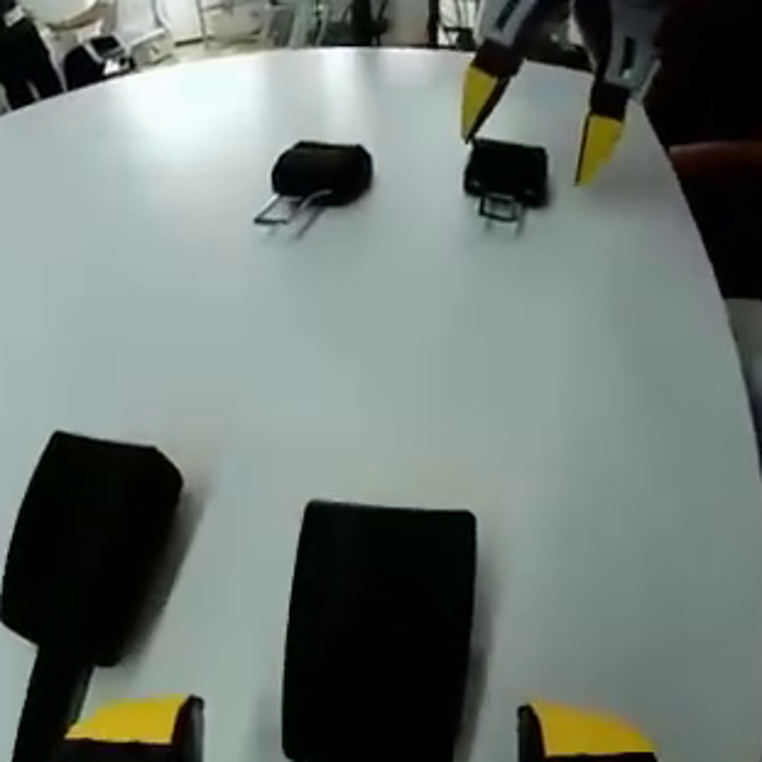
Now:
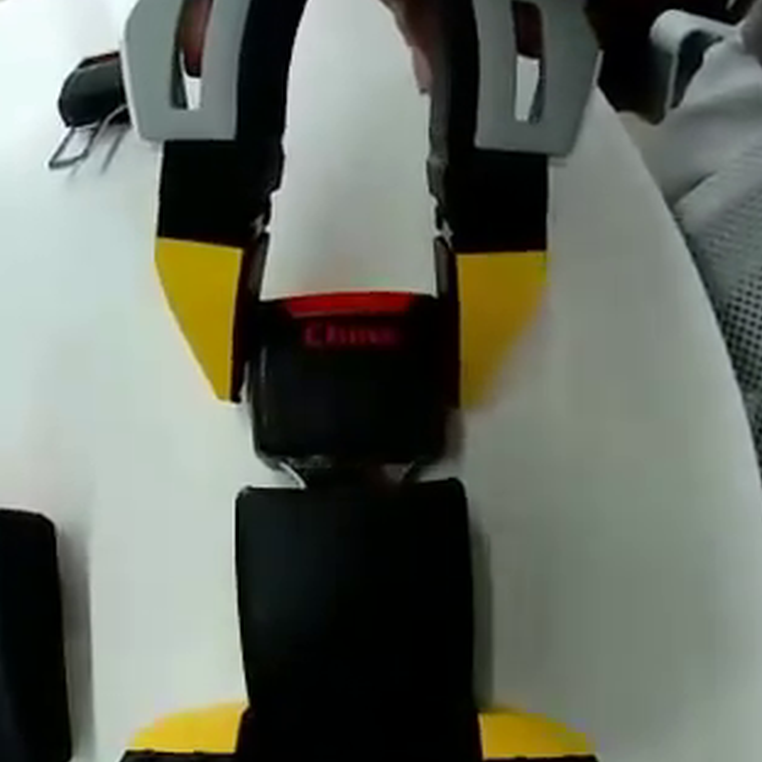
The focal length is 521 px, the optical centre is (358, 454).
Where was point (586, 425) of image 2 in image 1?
[626, 530]
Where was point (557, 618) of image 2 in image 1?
[561, 675]
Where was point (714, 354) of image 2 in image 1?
[753, 501]
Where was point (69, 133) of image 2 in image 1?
[276, 199]
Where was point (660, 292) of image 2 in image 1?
[717, 442]
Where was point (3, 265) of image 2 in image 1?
[196, 282]
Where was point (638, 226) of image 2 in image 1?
[713, 386]
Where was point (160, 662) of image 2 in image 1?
[228, 612]
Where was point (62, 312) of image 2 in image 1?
[238, 333]
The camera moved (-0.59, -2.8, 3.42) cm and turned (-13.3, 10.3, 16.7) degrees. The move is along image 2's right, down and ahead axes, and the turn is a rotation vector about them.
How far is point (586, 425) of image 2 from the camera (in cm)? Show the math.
In image 1: (626, 530)
Lens distortion: too large to triangulate
Depth ≈ 14.4 cm
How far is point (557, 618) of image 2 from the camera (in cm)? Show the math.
In image 1: (561, 675)
Lens distortion: too large to triangulate
Depth ≈ 12.9 cm
